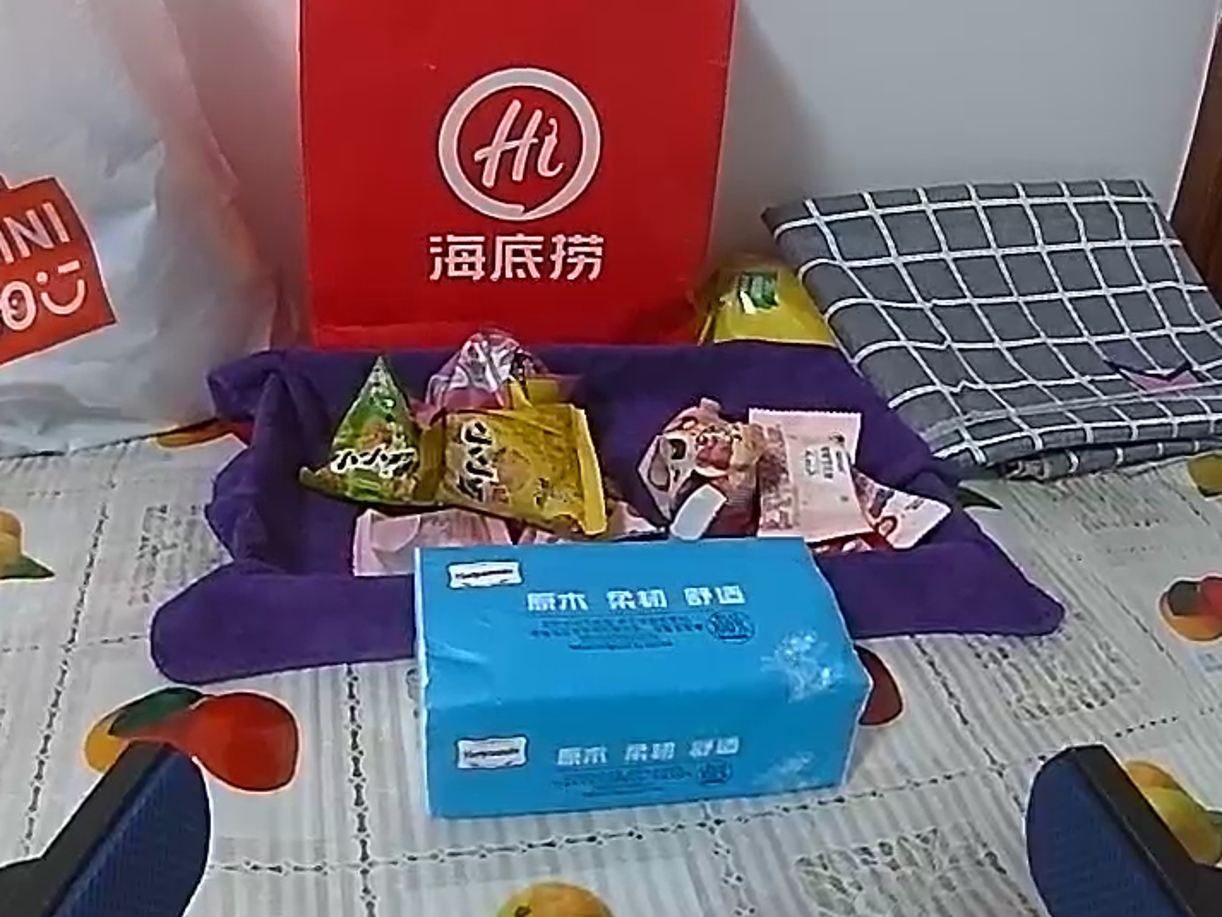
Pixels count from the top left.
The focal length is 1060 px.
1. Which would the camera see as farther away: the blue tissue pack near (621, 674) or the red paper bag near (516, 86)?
The farther one is the red paper bag.
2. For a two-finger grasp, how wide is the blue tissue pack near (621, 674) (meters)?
It's about 0.097 m across.
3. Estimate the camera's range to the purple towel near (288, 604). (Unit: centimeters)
Approximately 39.8 cm.
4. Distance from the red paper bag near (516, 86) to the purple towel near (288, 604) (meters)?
Roughly 0.284 m.
